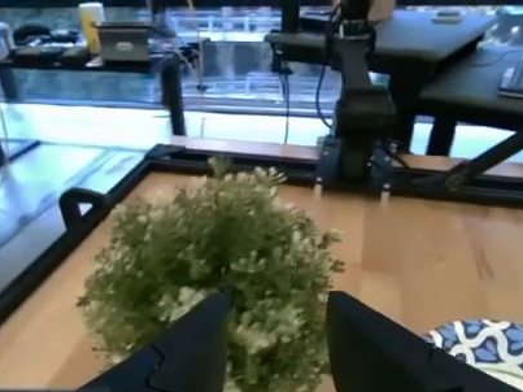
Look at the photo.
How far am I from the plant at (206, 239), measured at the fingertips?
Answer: Distance is 0.137 metres.
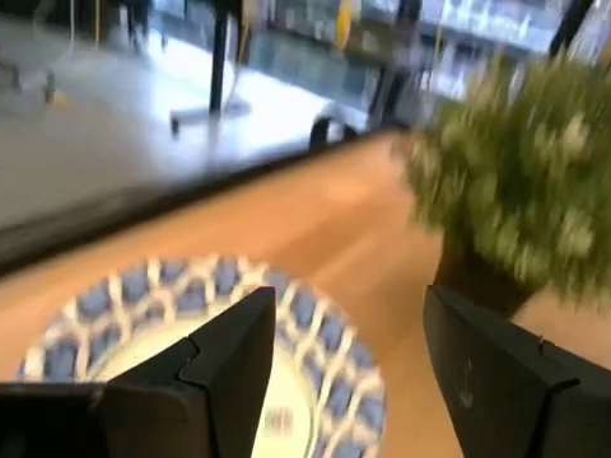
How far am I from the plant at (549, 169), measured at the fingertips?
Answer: Distance is 0.176 metres.
